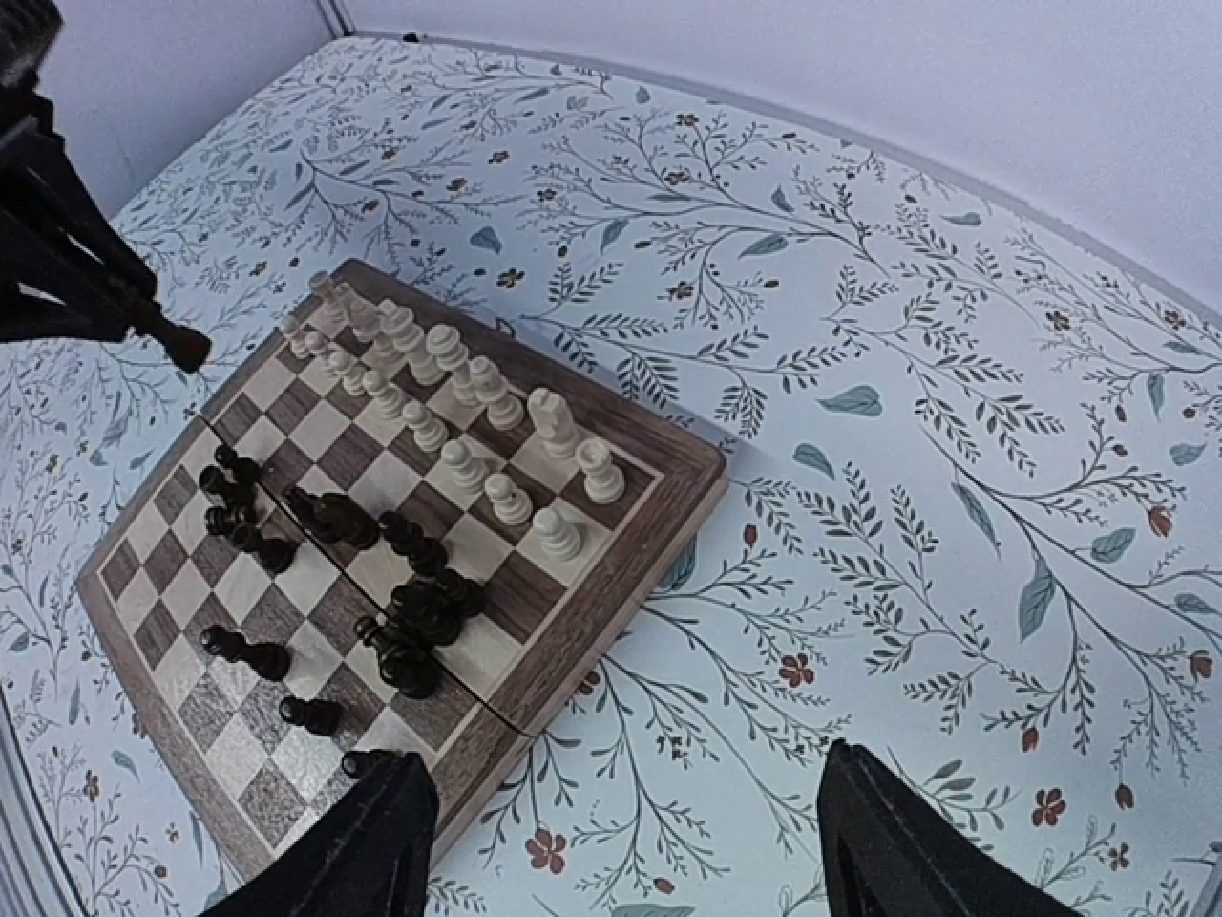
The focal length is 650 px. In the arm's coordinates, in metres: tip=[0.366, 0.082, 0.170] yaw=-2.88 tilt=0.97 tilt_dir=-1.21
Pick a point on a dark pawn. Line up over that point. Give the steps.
Dark pawn: at (270, 660)
Spot straight below the gripper: (687, 789)
Gap right in the picture: about -0.177 m
Gap up in the picture: about 0.048 m
Picture right, in the arm's axes = (cos(yaw), sin(yaw)) = (cos(-2.88), sin(-2.88)) = (-0.966, -0.259)
Picture up, in the arm's axes = (-sin(yaw), cos(yaw)) = (0.259, -0.966)
Move = gap right * picture right + gap up * picture up = -0.177 * (-0.966, -0.259) + 0.048 * (0.259, -0.966) = (0.183, -0.001) m
Goal = tip + move = (0.366, 0.082) + (0.183, -0.001) = (0.549, 0.081) m
Distance to move = sqrt(0.183^2 + (-0.001)^2) = 0.183 m
Already lined up (within 0.02 m)? 0.183 >= 0.02, so no
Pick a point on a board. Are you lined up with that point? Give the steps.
Board: at (159, 581)
Spot straight below the gripper: (687, 789)
Gap right in the picture: about -0.279 m
Gap up in the picture: about 0.090 m
Picture right, in the arm's axes = (cos(yaw), sin(yaw)) = (cos(-2.88), sin(-2.88)) = (-0.966, -0.259)
Picture up, in the arm's axes = (-sin(yaw), cos(yaw)) = (0.259, -0.966)
Move = gap right * picture right + gap up * picture up = -0.279 * (-0.966, -0.259) + 0.090 * (0.259, -0.966) = (0.293, -0.015) m
Goal = tip + move = (0.366, 0.082) + (0.293, -0.015) = (0.659, 0.067) m
Distance to move = sqrt(0.293^2 + (-0.015)^2) = 0.293 m
Lined up (within 0.02 m)? 0.293 >= 0.02, so no
